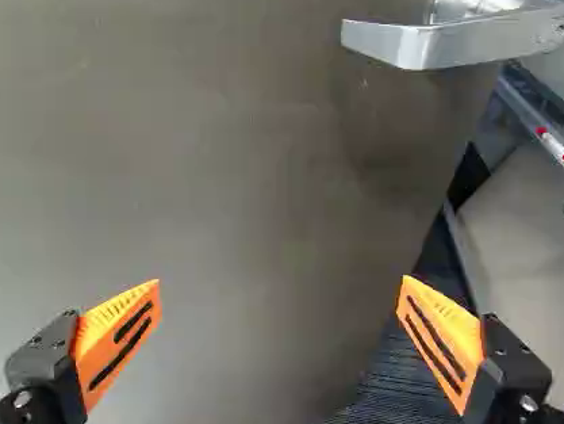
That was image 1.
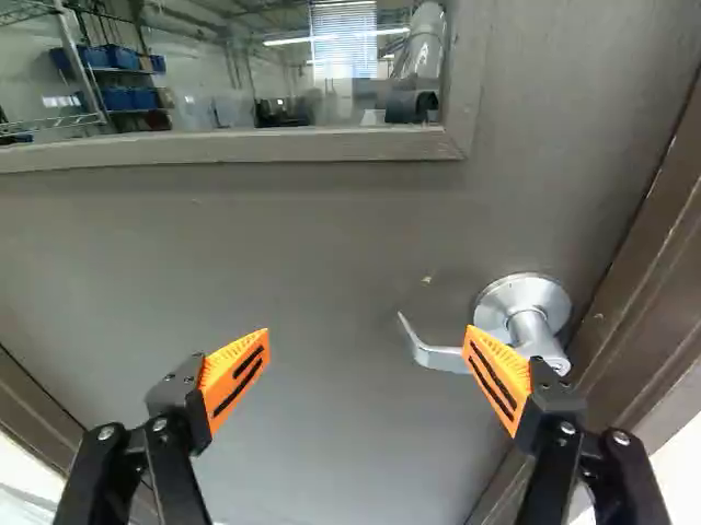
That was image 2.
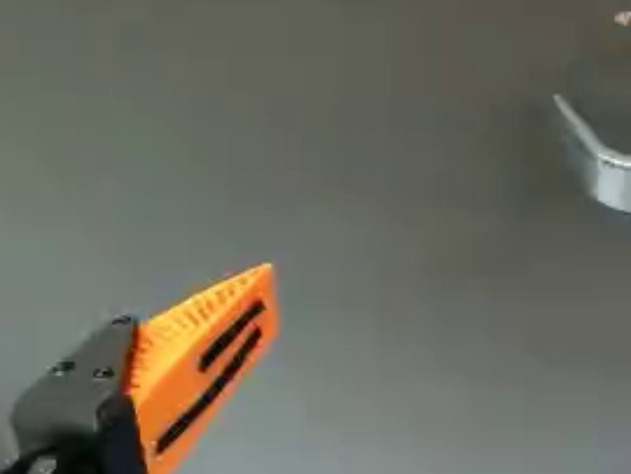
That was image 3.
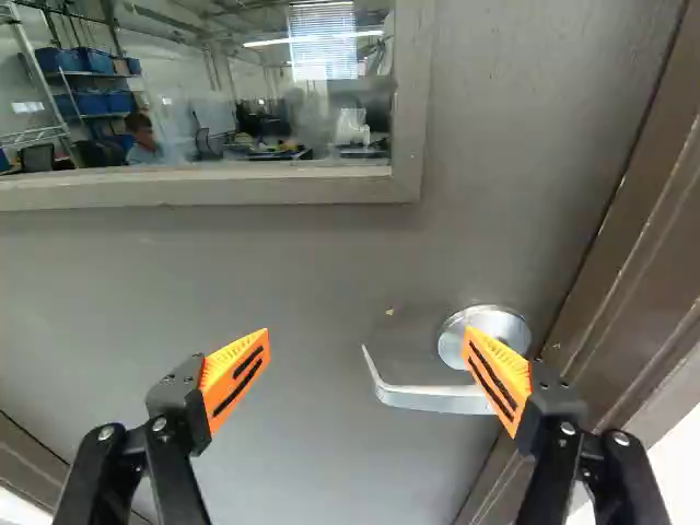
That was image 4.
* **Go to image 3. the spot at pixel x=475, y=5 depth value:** 21.8 cm
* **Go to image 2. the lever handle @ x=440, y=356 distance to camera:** 21.8 cm
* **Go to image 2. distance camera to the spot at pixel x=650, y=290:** 18.5 cm
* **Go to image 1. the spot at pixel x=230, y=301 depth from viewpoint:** 37.4 cm
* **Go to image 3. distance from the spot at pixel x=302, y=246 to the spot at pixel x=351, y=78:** 13.0 cm
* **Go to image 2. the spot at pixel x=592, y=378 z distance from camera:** 23.6 cm
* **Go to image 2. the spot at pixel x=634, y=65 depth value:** 15.8 cm
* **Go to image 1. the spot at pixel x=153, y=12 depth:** 17.3 cm
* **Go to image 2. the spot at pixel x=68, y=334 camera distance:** 38.0 cm
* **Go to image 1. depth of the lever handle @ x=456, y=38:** 18.5 cm
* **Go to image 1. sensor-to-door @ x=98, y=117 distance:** 19.5 cm
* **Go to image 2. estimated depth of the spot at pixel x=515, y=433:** 12.2 cm
